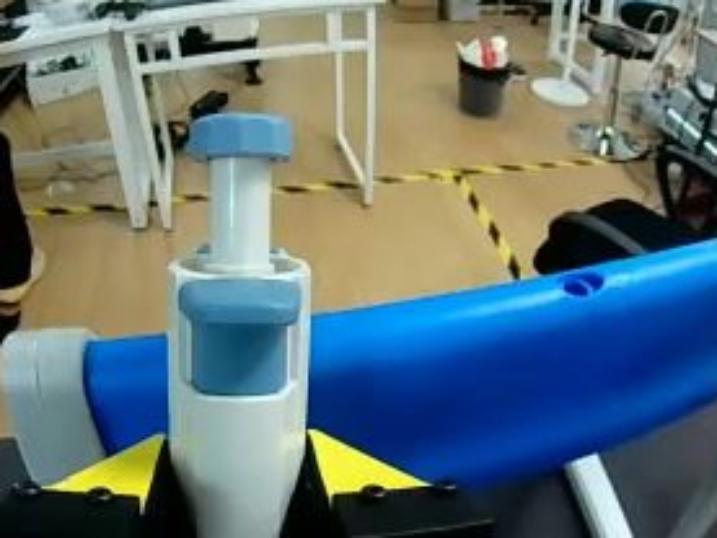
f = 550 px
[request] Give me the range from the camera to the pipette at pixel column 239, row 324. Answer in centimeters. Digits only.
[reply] 7.8
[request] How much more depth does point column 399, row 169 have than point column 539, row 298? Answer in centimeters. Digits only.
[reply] 201.4
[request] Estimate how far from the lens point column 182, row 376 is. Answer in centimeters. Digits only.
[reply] 8.2
